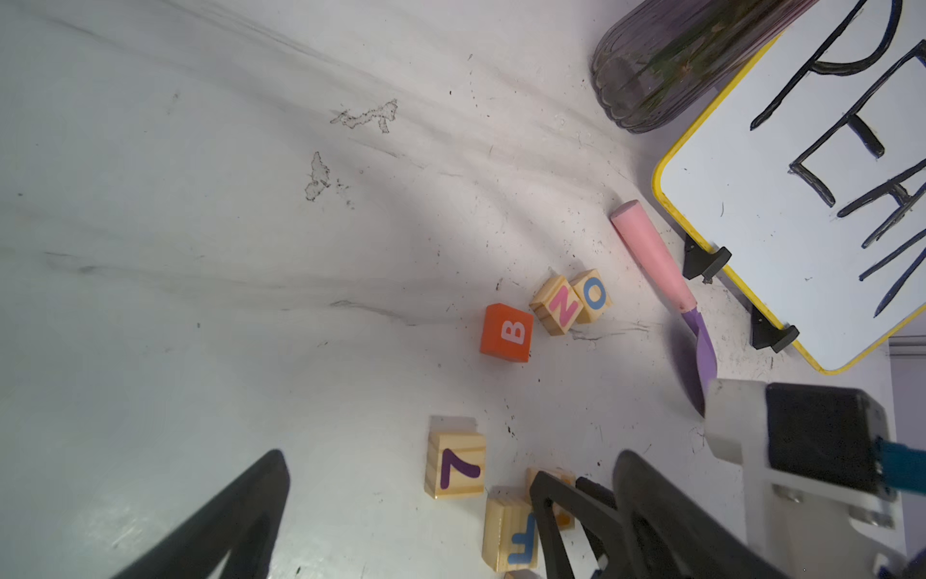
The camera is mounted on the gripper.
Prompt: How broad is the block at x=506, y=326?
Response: Just about 3.3 centimeters.

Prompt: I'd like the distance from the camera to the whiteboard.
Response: 30.7 centimeters or so.

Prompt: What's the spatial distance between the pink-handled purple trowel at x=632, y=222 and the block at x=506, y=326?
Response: It's about 16.0 centimeters.

